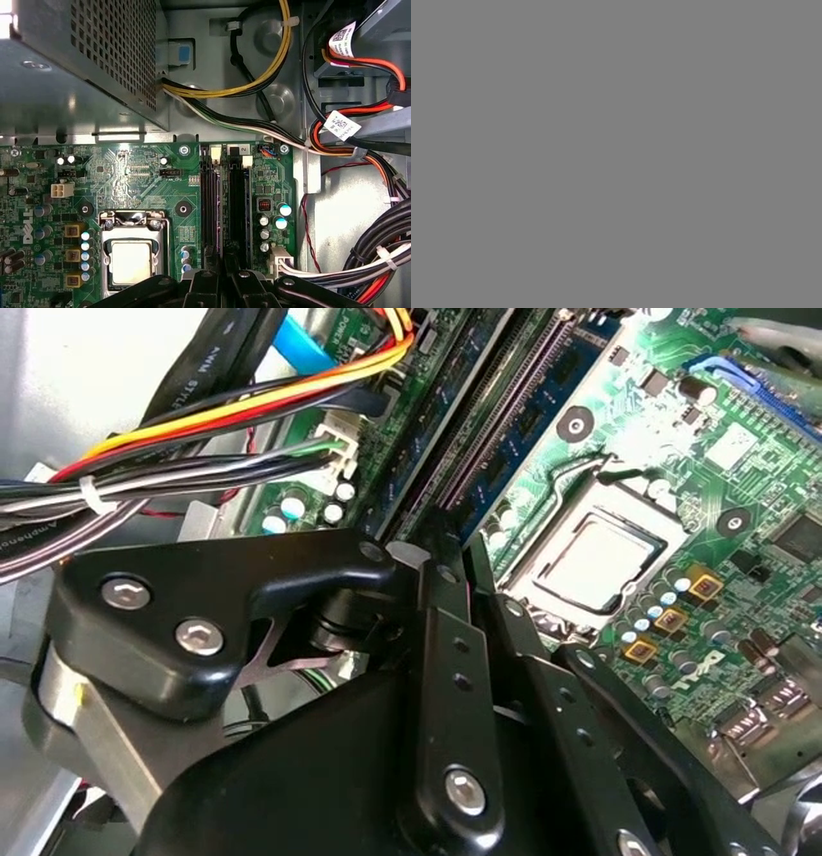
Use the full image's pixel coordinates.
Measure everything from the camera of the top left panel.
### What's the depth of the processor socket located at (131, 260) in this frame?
18.3 centimeters

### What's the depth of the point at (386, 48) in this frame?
14.0 centimeters

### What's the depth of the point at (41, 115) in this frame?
12.7 centimeters

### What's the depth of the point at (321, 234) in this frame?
19.4 centimeters

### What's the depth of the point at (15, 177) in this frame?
19.6 centimeters

